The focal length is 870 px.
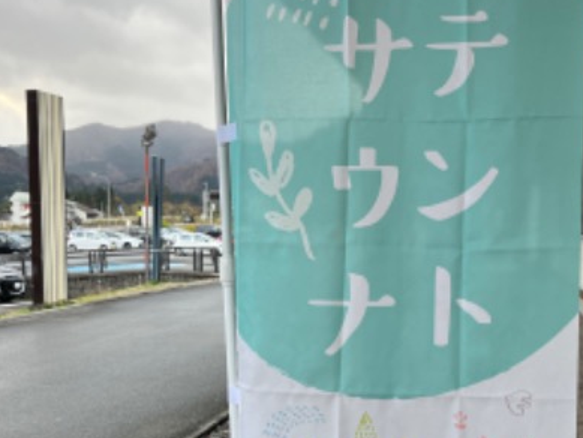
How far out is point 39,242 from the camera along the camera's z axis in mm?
20435

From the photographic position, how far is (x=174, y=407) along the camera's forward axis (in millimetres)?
8655

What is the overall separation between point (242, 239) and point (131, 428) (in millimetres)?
6002

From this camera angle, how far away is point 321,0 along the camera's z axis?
2.17 metres

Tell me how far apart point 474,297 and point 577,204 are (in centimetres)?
33

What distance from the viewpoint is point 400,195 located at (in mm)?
2114

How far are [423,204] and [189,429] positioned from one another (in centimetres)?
605

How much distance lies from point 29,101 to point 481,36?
20.0m

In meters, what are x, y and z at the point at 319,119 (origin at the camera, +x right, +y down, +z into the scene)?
(0.07, -0.24, 2.15)

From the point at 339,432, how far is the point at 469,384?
0.35 metres

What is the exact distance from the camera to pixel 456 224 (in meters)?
2.08

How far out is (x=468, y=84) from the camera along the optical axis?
6.85 feet

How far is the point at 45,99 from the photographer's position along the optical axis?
21.2m

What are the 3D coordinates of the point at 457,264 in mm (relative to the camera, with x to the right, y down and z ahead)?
(403, 110, 2071)

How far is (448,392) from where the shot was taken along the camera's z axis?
2.08m

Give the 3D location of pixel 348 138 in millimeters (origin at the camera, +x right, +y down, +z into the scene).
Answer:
(141, -194, 2132)

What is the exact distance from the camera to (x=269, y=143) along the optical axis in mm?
2197

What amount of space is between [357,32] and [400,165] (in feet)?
1.11
